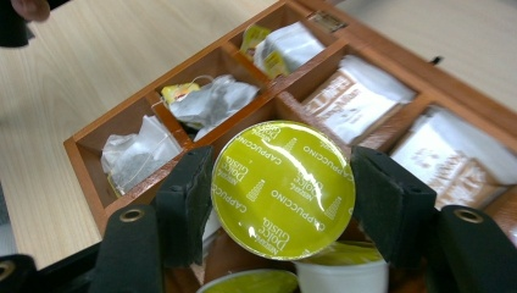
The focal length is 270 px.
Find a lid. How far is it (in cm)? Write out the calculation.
Position in the image: (284, 187)
Opposite edges: (212, 190), (354, 190)
Size in pixels = 354 − 212 = 142 px
Real size ≈ 4.6 cm
Distance from the camera = focal length × real size / size in pixels = 270 × 4.6 / 142 = 8.7 cm
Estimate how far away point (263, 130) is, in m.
0.091
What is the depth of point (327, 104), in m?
0.175
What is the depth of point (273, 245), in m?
0.081
